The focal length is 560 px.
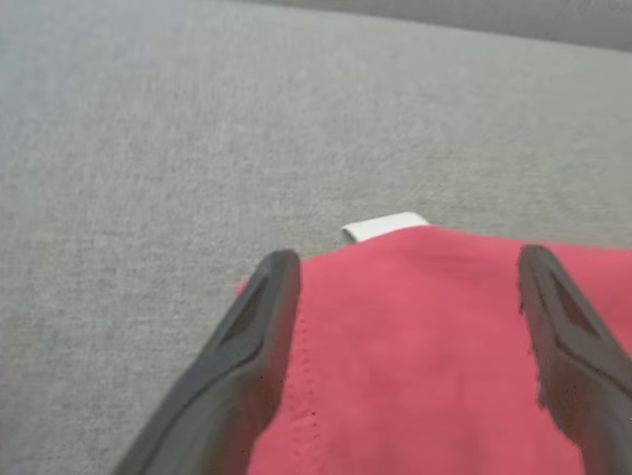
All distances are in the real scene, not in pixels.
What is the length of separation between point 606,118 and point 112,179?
0.699 feet

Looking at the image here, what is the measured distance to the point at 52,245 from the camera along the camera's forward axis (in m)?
0.170

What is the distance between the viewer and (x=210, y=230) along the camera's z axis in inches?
7.00

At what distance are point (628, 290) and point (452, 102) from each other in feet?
0.389

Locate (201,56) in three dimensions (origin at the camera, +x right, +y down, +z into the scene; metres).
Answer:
(-0.048, -0.077, 0.244)

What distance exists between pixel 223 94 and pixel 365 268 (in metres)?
0.115

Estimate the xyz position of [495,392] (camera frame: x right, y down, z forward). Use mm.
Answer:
(45, 39, 136)

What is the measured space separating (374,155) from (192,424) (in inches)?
5.94

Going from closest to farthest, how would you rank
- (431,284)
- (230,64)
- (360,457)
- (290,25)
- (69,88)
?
1. (360,457)
2. (431,284)
3. (69,88)
4. (230,64)
5. (290,25)

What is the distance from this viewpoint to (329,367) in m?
0.135

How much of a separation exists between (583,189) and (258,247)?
0.128 m

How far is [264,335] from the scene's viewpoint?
8.6 cm

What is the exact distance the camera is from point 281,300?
0.093m

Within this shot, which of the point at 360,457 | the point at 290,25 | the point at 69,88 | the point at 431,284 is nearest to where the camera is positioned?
the point at 360,457

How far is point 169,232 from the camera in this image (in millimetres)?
176

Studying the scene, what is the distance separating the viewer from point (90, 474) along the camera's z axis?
0.131 meters

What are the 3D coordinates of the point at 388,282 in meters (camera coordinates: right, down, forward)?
(0.019, 0.011, 0.142)

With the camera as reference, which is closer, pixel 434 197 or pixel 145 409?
pixel 145 409

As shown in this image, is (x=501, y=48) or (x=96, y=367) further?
(x=501, y=48)

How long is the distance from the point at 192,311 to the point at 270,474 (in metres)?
0.050

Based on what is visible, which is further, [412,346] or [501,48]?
[501,48]

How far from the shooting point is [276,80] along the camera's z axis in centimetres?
23.7

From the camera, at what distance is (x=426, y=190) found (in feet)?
0.648
